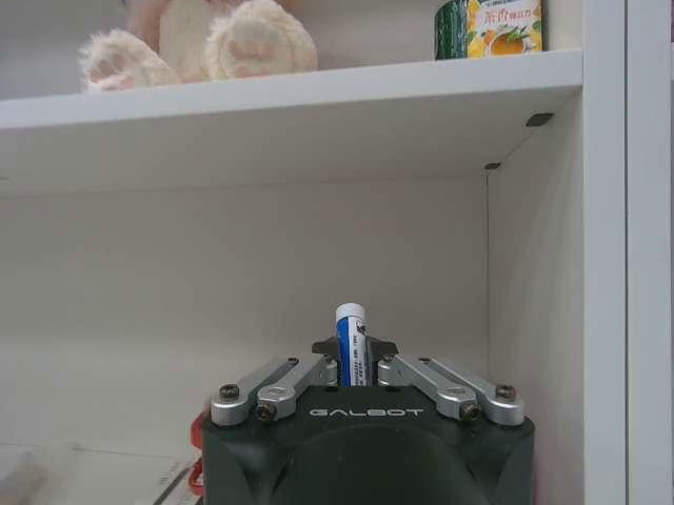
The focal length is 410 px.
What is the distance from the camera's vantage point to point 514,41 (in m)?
0.24

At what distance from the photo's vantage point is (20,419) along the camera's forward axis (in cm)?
47.9

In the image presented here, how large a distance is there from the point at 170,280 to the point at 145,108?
0.851 ft

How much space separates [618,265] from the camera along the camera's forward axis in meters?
0.17

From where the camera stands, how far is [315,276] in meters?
0.41

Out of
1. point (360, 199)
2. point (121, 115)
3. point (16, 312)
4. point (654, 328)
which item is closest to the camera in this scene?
point (654, 328)

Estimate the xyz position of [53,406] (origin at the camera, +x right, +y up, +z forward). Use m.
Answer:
(-0.322, -0.174, 0.471)

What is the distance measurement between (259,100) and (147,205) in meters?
0.29

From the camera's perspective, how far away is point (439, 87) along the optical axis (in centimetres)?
18.5

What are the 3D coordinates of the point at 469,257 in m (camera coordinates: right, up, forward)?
(0.128, -0.001, 0.385)

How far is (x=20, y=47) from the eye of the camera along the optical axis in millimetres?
451

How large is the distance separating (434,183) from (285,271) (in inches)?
6.63

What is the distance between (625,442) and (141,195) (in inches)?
17.54

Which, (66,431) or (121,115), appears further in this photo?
(66,431)

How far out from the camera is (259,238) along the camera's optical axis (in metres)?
0.42

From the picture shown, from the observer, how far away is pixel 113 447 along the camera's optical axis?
18.02 inches

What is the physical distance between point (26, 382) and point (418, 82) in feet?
1.77

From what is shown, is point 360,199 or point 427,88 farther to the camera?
point 360,199

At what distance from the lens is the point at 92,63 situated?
0.801 ft

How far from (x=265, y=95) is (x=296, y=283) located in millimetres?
241

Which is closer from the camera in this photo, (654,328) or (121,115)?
(654,328)

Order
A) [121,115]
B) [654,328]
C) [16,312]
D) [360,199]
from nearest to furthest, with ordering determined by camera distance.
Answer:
[654,328], [121,115], [360,199], [16,312]

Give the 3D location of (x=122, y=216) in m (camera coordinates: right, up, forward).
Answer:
(-0.227, 0.043, 0.445)
